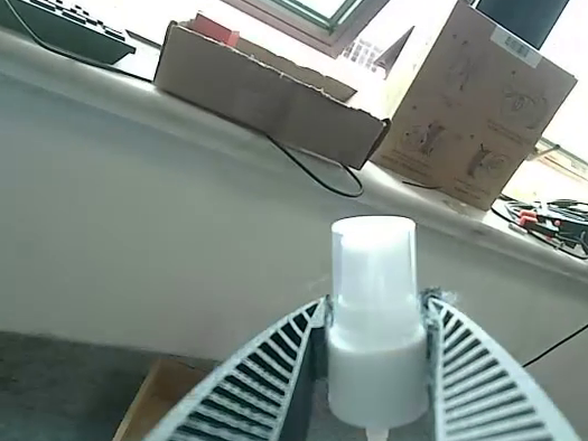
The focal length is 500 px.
distance from camera to the cardboard box at (474, 95) (cm): 54.0
the cardboard box at (474, 95) width estimate (cm): 18.8
